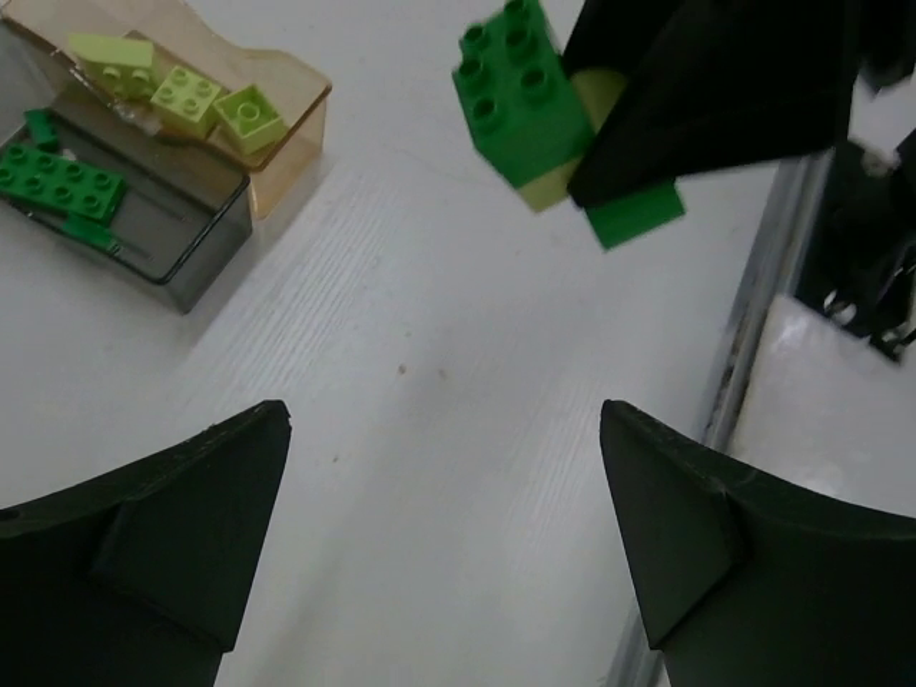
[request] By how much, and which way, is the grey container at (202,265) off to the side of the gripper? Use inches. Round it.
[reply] 6 inches left
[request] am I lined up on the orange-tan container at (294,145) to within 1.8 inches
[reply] no
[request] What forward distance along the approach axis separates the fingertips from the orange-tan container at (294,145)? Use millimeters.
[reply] 225 millimeters
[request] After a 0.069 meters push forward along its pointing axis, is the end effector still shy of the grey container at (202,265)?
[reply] yes
